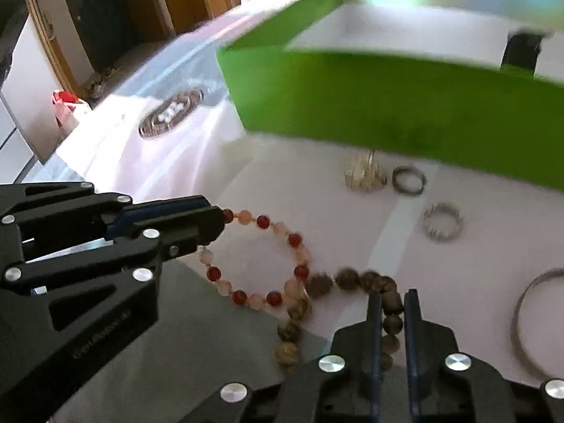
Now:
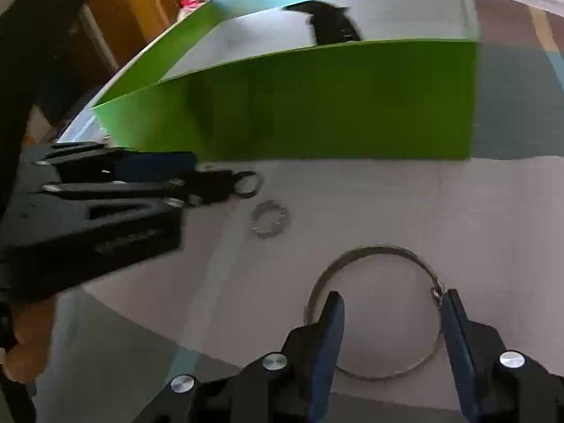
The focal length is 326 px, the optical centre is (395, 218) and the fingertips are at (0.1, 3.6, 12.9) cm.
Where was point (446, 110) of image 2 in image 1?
out of view
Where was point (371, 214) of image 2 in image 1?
[545, 237]
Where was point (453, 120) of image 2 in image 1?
out of view
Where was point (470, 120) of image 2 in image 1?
out of view
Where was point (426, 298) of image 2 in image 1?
out of view
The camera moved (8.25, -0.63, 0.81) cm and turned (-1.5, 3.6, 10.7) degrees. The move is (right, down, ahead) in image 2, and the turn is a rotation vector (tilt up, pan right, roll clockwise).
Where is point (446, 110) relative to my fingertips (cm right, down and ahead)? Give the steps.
Same point in image 1: out of view, so can't triangulate
Depth by eye ≈ 15.0 cm
Right of the camera ≈ 2.5 cm
Down from the camera ≈ -5.2 cm
Offset = (right, down, depth) - fingertips = (2.5, -5.2, 15.0) - (0.1, 3.6, 12.9) = (2.4, -8.8, 2.1) cm
If I closed now, would that point be between the fingertips? no
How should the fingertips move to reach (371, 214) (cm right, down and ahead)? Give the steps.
Same point in image 1: (545, 237)
Lens distortion: large, but it has little effect on this depth
Without the rotation = (545, 237) rotated by (1.5, -3.6, -10.7) degrees = (521, 203)
Disparity in x = 521 - 371 = 150 px
Pixels from centre = 521 - 395 = 126 px
Depth = (focal length * move right - pixels from centre * move ahead) / disparity = (326 * 8.25 - 126 * 0.81) / 150 = (2689.5 - 102.06) / 150 = 2587.44 / 150 = 17.2 cm
Right of the camera = (x - centre x) * depth / focal length = (371 - 395) * 17.2 / 326 = -1.3 cm
Down from the camera = (y - centre y) * depth / focal length = (214 - 218) * 17.2 / 326 = -0.2 cm
Offset = (right, down, depth) - fingertips = (-1.3, -0.2, 17.2) - (0.1, 3.6, 12.9) = (-1.4, -3.8, 4.3) cm
If I closed now, would that point be between the fingertips? no
